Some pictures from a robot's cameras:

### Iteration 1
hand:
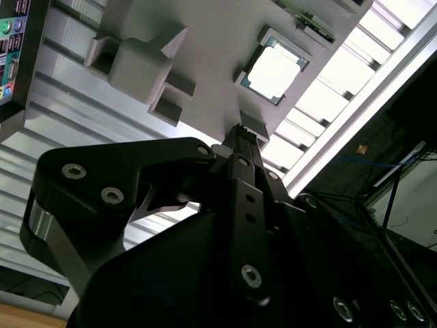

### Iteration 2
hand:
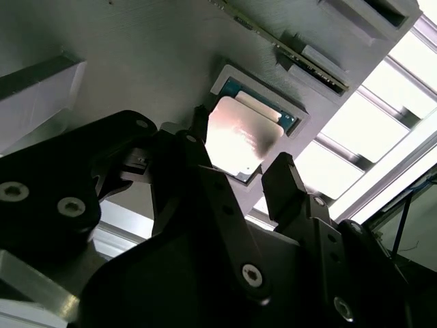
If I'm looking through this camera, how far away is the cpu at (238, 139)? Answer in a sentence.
In this image, the depth of the cpu at (238, 139) is roughly 0.159m.
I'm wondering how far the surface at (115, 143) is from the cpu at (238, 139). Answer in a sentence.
The real-world distance between the cpu at (238, 139) and the surface at (115, 143) is approximately 0.081m.
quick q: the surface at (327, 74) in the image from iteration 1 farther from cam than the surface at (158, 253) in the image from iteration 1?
Yes
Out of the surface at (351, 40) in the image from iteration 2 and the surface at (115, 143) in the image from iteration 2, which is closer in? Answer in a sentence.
Of the surface at (351, 40) in the image from iteration 2 and the surface at (115, 143) in the image from iteration 2, the lower depth value goes to the surface at (115, 143) in the image from iteration 2.
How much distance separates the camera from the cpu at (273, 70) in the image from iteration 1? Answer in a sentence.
The cpu at (273, 70) in the image from iteration 1 sits 0.271m from the camera.
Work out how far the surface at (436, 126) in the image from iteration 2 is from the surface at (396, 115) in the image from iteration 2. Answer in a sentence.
The real-world distance between the surface at (436, 126) in the image from iteration 2 and the surface at (396, 115) in the image from iteration 2 is approximately 0.030m.
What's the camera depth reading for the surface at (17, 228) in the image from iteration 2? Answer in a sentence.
From where the picture was taken, the surface at (17, 228) in the image from iteration 2 is about 0.058m away.
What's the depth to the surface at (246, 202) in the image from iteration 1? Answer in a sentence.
From the lens, the surface at (246, 202) in the image from iteration 1 is about 0.093m away.
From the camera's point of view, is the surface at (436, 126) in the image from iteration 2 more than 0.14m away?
Yes
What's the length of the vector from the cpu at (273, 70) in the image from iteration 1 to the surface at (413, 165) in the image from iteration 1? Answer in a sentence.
The cpu at (273, 70) in the image from iteration 1 and the surface at (413, 165) in the image from iteration 1 sit about 1.183m from each other.
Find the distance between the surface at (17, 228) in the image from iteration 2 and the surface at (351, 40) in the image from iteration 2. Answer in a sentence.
Going straight from the surface at (17, 228) in the image from iteration 2 to the surface at (351, 40) in the image from iteration 2 covers 0.162m.
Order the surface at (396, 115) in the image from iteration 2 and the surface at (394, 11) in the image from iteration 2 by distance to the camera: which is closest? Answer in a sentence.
Of the surface at (396, 115) in the image from iteration 2 and the surface at (394, 11) in the image from iteration 2, the lower depth value goes to the surface at (394, 11) in the image from iteration 2.
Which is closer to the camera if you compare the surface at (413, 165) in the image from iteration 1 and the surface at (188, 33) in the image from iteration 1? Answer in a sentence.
Between the surface at (188, 33) in the image from iteration 1 and the surface at (413, 165) in the image from iteration 1, the nearer to the camera turns out to be the surface at (188, 33) in the image from iteration 1.
